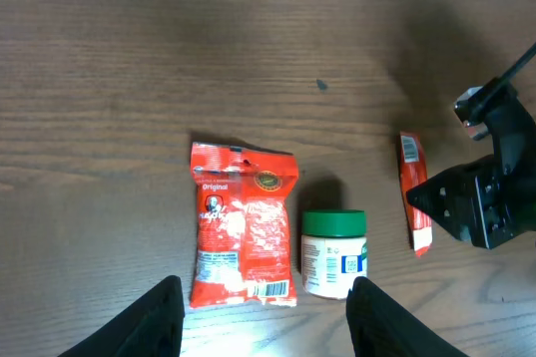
**Question:** With the camera looking straight north, which compass direction, east or west, leads from the thin red crinkly packet at x=246, y=178 toward the barcode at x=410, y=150?
A. west
B. east
**Answer:** B

**Question:** If the barcode were nudged toward the picture's centre line, which way would it travel, right or left?
A. left
B. right
**Answer:** A

**Question:** If the photo were cut vertically halfway between the green ribbed lid and the thin red crinkly packet at x=246, y=178, would the green ribbed lid be on the left or right piece?
A. right
B. left
**Answer:** A

**Question:** Counting pixel rows from the top of the image, which of the green ribbed lid or the barcode has the lower row index?
A. the green ribbed lid
B. the barcode
**Answer:** B

**Question:** In standard image coordinates, where y grows downward, which of the green ribbed lid or the barcode has the smaller y value?
A. the barcode
B. the green ribbed lid
**Answer:** A

